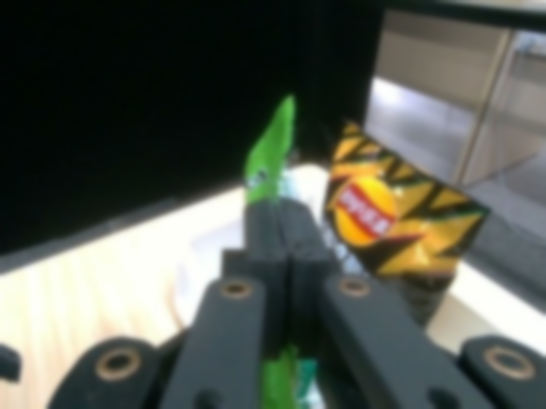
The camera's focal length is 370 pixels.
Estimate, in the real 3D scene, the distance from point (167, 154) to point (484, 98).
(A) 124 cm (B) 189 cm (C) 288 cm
A

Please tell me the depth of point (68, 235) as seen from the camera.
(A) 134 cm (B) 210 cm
A

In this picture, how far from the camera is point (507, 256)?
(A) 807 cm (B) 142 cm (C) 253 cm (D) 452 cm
B

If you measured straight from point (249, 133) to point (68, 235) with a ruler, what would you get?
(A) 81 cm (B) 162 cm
A

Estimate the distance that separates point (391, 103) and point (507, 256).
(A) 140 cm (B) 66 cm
A

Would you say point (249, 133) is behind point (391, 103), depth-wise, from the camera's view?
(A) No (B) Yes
A

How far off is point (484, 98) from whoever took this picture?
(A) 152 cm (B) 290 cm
A

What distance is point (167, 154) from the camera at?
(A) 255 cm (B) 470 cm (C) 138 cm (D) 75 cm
C

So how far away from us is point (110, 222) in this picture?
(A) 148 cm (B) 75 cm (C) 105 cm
A

